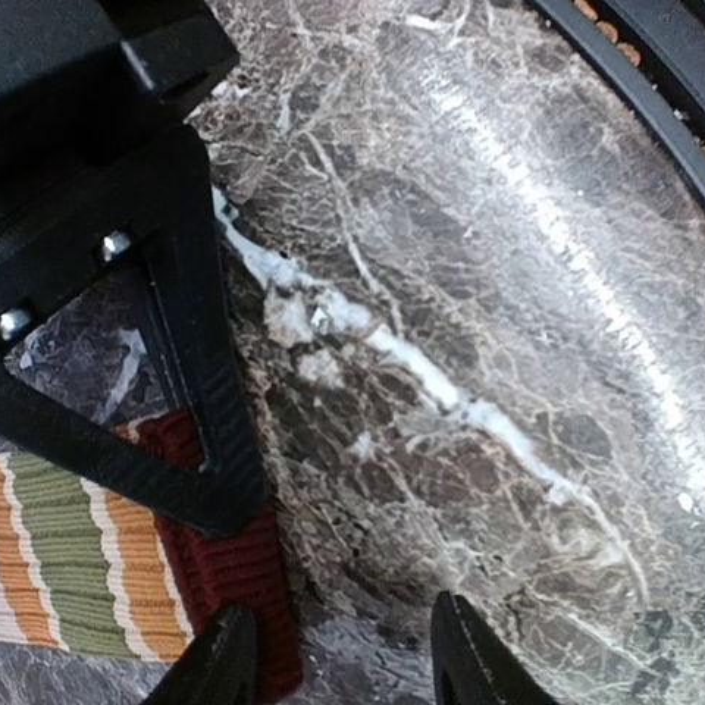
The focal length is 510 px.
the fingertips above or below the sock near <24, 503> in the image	below
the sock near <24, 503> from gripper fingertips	0.104 m
